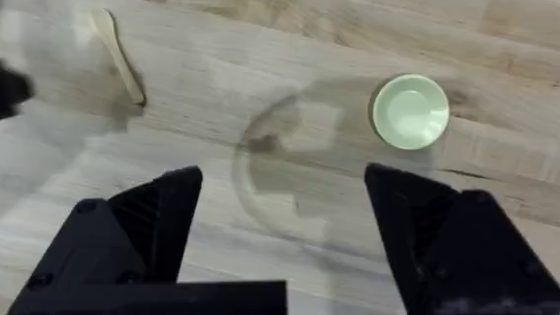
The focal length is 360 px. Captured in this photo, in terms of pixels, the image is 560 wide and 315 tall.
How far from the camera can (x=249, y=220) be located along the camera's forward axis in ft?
1.365

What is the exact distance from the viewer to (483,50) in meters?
0.380

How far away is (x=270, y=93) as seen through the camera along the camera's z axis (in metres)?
0.395

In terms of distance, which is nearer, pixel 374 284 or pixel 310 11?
pixel 310 11

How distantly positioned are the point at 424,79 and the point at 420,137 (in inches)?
2.42

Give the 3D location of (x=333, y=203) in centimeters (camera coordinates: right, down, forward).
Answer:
(6.0, 5.2, 41.0)

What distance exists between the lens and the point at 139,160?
41.1 cm

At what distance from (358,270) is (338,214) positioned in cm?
7.0

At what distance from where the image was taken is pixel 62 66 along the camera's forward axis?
0.399 metres

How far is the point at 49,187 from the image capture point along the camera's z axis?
0.419m

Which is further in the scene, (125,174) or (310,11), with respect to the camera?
(125,174)

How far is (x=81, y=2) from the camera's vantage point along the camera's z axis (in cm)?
38.9

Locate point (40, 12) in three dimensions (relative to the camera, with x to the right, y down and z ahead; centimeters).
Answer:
(-26.3, -15.9, 39.2)

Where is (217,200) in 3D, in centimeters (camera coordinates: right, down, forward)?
(-7.1, 5.0, 41.4)

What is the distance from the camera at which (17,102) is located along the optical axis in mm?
250

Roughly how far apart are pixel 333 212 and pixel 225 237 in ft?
0.416

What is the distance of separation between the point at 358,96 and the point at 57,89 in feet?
1.096

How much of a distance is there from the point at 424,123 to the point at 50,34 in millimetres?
419

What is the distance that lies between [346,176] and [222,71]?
17.9 cm

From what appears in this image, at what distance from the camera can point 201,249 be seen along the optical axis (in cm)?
42.3
